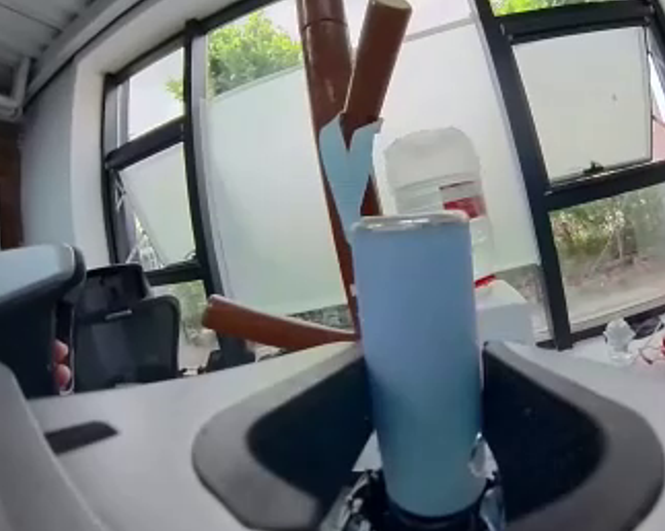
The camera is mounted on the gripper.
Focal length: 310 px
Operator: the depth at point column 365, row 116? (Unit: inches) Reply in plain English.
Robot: 5.0 in, roughly.
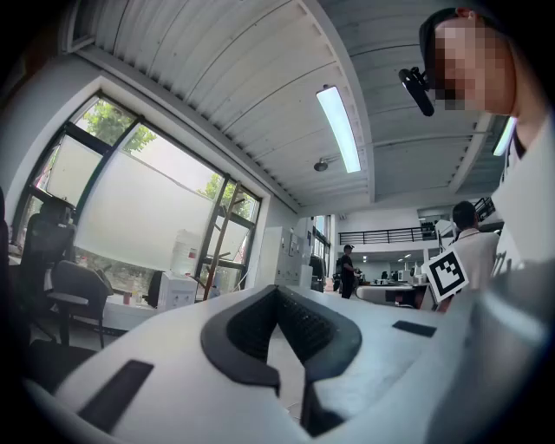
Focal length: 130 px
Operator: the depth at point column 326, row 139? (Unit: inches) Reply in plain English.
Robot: 65.5 in, roughly.
